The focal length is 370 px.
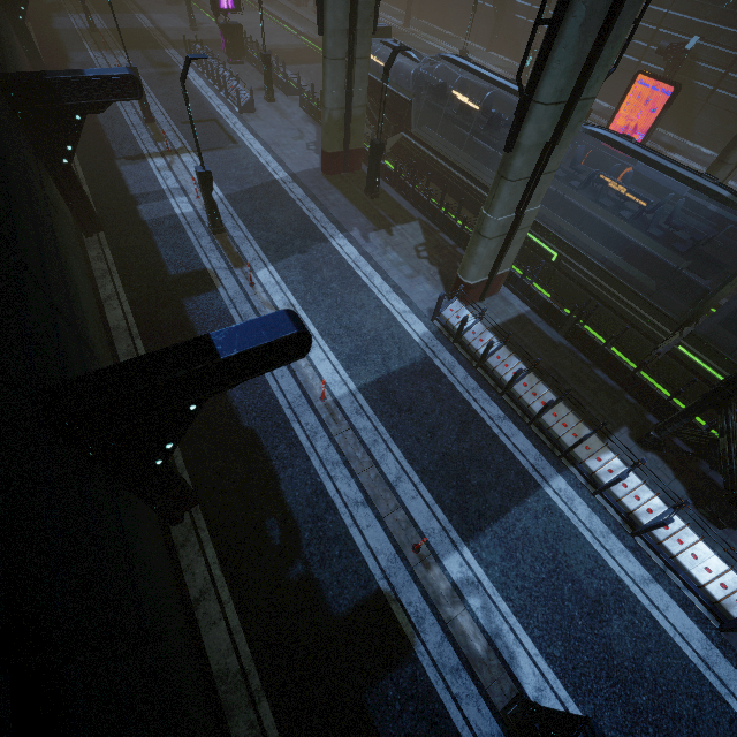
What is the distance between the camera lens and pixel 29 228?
7.44 meters

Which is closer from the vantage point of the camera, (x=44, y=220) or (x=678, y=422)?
(x=44, y=220)

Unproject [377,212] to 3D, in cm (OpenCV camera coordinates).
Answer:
(41, -732, 1730)

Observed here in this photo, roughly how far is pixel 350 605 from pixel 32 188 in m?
12.5

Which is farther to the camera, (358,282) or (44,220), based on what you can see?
(358,282)

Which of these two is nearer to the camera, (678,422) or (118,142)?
(678,422)

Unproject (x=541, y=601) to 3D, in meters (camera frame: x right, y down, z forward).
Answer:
(3.90, 5.25, 8.30)

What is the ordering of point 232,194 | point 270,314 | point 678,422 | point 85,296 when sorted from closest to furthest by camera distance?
point 270,314 → point 678,422 → point 85,296 → point 232,194

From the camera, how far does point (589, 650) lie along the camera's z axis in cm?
784

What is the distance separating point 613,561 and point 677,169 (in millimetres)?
11309

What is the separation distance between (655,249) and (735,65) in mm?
25846

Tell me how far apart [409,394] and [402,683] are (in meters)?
6.78

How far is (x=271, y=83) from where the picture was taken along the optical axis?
2298 cm

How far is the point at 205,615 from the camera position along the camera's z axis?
7520 millimetres

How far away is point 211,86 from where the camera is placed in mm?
24391

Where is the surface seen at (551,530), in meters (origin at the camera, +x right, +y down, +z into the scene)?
(4.59, 4.07, 9.27)

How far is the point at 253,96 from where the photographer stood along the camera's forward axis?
24.2 meters

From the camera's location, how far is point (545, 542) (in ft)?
29.8

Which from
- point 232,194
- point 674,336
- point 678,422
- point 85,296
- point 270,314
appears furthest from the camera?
point 232,194

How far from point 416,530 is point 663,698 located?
18.9 ft

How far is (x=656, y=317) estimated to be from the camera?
1197 centimetres

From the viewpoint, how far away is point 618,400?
1202cm

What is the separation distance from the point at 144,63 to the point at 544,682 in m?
38.1
